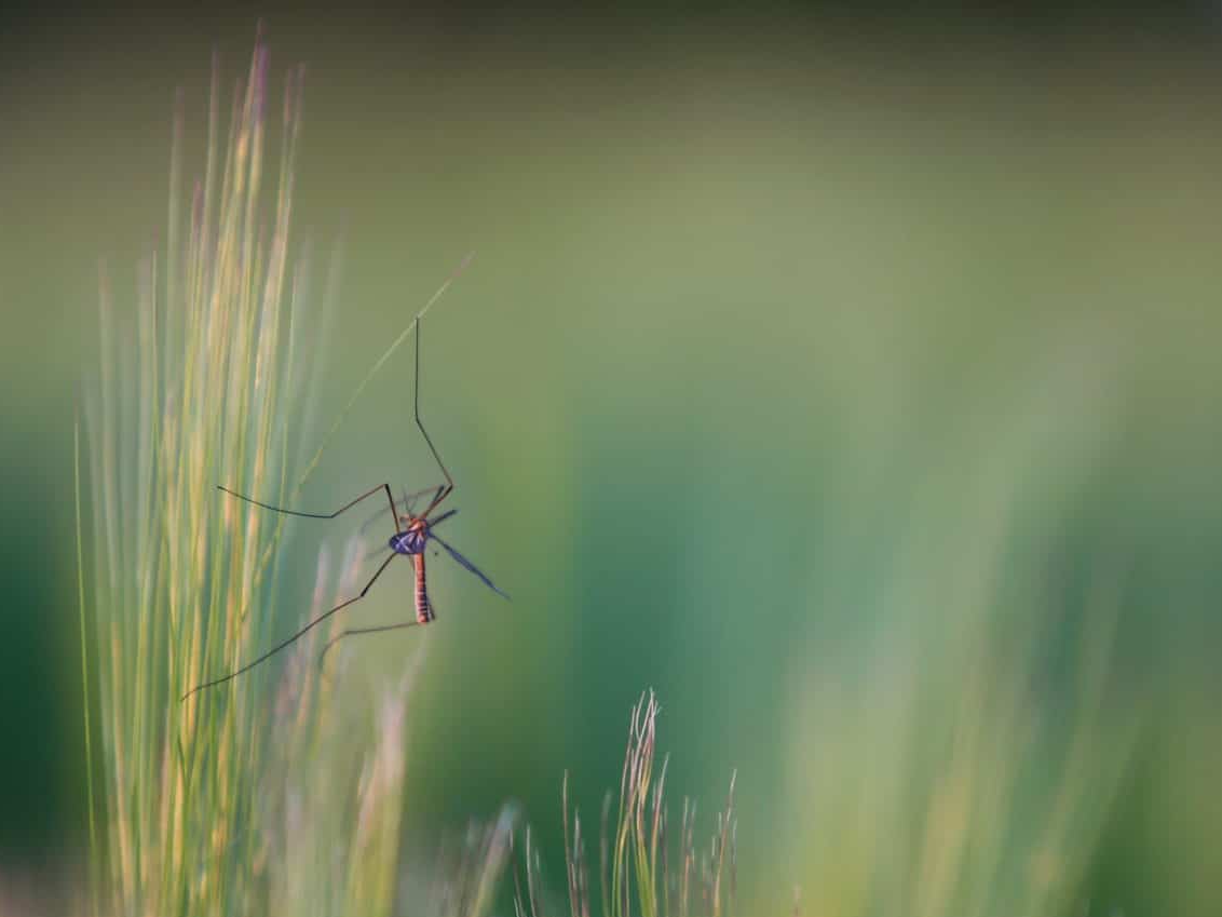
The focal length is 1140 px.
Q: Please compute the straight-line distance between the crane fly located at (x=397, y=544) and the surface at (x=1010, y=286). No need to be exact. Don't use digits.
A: eleven centimetres
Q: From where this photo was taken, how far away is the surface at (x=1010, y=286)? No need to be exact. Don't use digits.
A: eighteen centimetres
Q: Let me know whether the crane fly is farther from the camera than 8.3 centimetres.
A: yes
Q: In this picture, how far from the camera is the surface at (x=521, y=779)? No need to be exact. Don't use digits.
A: sixteen centimetres
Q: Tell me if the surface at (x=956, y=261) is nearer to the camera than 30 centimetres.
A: yes
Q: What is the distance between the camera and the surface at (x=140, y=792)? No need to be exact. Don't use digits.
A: ten centimetres
